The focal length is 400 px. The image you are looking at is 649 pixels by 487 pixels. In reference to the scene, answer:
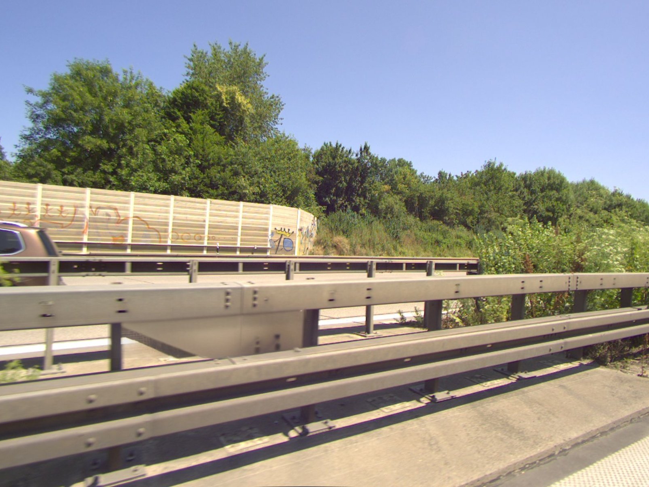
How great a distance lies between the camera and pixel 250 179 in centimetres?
2748

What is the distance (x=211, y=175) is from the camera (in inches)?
976

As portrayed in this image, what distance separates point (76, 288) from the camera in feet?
6.45

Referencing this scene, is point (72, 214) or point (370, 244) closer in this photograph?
point (72, 214)

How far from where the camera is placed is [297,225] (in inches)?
1023

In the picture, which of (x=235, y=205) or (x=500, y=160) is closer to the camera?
(x=235, y=205)

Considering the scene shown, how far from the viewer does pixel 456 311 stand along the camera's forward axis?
23.0 feet

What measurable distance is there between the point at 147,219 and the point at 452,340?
2043cm

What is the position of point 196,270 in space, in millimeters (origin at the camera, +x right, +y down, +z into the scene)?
(-1494, 306, 4604)

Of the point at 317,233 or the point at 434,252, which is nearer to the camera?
the point at 317,233

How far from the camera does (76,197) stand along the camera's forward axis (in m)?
18.9

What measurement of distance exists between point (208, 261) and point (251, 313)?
2490 mm

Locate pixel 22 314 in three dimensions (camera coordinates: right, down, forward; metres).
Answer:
(-1.43, 0.32, 1.82)

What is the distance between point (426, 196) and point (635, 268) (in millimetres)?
37231

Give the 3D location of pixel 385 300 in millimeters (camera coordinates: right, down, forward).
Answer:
(466, 425, 3102)

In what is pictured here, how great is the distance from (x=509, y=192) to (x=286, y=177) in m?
34.0

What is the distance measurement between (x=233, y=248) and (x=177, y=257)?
19.2m

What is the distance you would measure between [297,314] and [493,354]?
188cm

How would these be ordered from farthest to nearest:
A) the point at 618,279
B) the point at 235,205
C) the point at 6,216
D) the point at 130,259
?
the point at 235,205 > the point at 6,216 > the point at 618,279 > the point at 130,259

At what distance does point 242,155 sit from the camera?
26.7 meters

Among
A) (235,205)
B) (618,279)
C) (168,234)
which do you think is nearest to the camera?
(618,279)

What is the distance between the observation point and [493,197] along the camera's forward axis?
48.5 metres

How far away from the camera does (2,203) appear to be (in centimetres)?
1732
